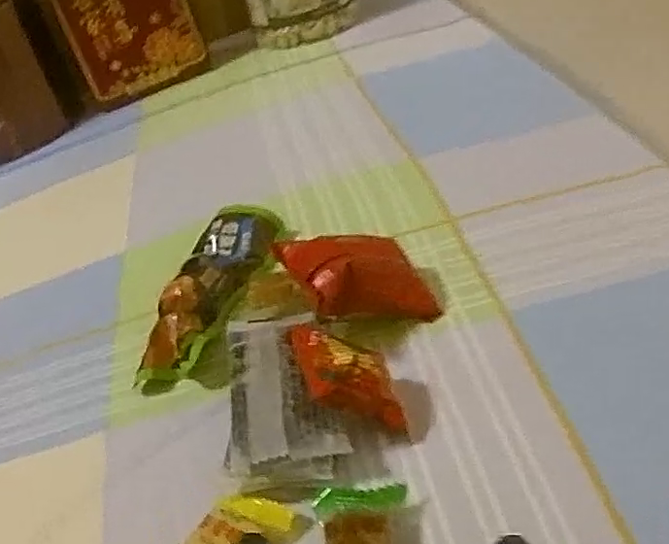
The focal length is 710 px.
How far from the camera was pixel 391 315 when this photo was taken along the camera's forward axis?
11.64 inches

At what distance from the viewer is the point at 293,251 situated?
0.946ft

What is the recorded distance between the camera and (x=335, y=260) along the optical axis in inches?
10.95

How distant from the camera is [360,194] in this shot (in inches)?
15.46

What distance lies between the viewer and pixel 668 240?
0.30m

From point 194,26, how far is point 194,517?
475 millimetres

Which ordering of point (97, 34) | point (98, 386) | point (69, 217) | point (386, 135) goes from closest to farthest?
point (98, 386), point (386, 135), point (69, 217), point (97, 34)

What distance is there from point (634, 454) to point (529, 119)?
0.25m

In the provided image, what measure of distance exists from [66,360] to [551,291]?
233 mm

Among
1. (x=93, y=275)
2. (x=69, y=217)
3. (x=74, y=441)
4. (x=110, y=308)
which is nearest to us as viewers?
(x=74, y=441)

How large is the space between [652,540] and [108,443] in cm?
21.5

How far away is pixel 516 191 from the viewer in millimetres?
358

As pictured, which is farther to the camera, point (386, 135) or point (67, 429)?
point (386, 135)

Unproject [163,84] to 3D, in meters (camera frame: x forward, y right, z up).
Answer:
(0.627, -0.153, 0.171)

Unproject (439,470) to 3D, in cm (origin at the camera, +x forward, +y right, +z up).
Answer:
(23.5, 3.5, -6.6)

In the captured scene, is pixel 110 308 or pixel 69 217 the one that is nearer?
pixel 110 308

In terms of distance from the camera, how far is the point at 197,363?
1.030 ft

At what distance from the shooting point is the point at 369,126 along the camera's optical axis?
0.46m

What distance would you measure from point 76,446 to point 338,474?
0.13 metres

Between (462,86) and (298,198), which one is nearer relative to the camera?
(298,198)

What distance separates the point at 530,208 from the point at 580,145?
0.218ft

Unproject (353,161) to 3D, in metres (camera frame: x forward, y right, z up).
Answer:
(0.424, 0.011, 0.065)

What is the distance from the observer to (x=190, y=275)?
1.099 ft
